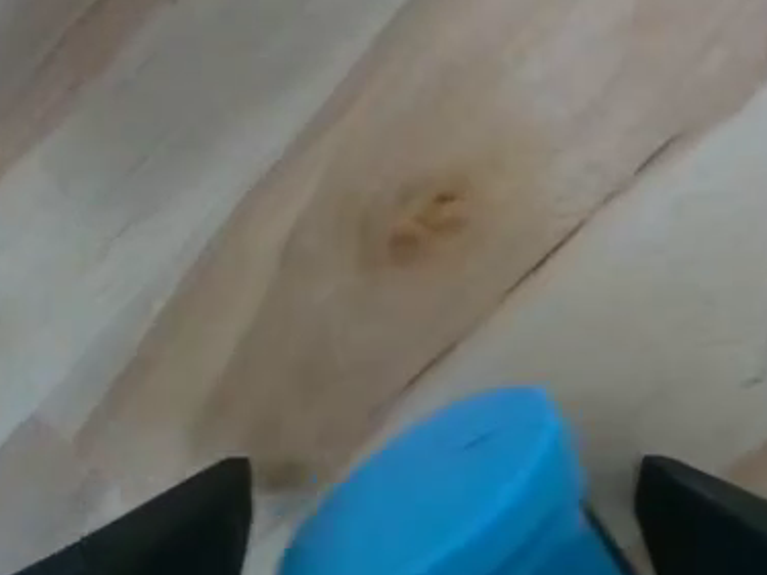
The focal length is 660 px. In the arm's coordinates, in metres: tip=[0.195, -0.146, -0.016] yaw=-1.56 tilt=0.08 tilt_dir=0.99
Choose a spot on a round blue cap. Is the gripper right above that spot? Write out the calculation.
Round blue cap: pixel (434, 528)
Where the gripper would land: (449, 481)
Error right in the image ≈ -0.003 m
Error up in the image ≈ 0.006 m, after correcting for the viewing angle (in raw pixels, the point is below the landing spot)
Image right, in the arm's axes = (cos(yaw), sin(yaw)) = (cos(-1.56), sin(-1.56)) = (0.011, -1.000)
Image up, in the arm's axes = (-sin(yaw), cos(yaw)) = (1.000, 0.011)
Move = error right * image right + error up * image up = -0.003 * (0.011, -1.000) + 0.006 * (1.000, 0.011) = (0.006, 0.003) m
New position = tip + move = (0.195, -0.146) + (0.006, 0.003) = (0.201, -0.143) m
Length of the move = sqrt(0.006^2 + 0.003^2) = 0.007 m
Lined up (within 0.02 m)? 0.007 < 0.02, so yes
